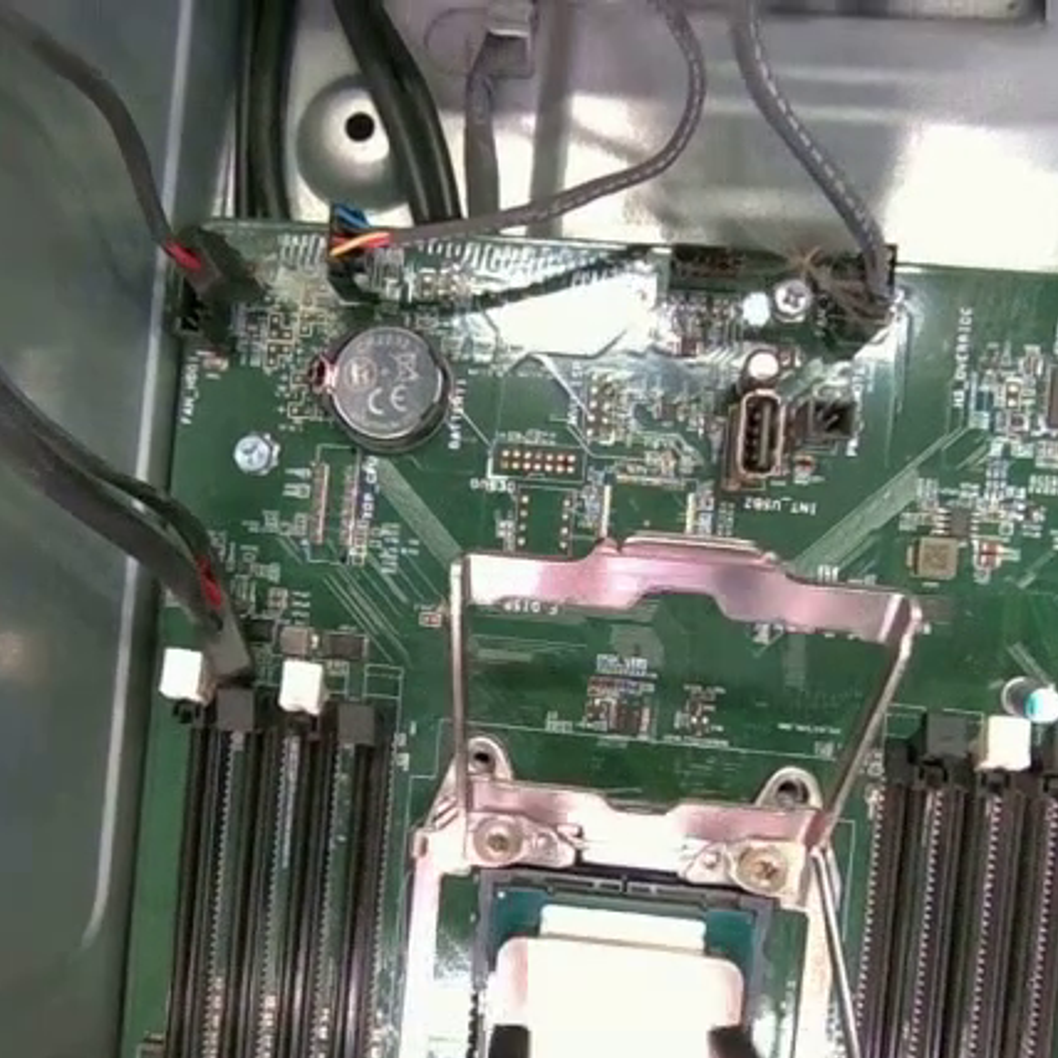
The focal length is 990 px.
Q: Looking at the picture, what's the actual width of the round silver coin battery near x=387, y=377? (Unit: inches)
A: I'd put it at 0.8 in.
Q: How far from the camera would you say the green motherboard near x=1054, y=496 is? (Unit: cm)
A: The camera is 17.5 cm from the green motherboard near x=1054, y=496.
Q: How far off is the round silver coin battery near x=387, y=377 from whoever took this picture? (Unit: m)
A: That's 0.170 m.
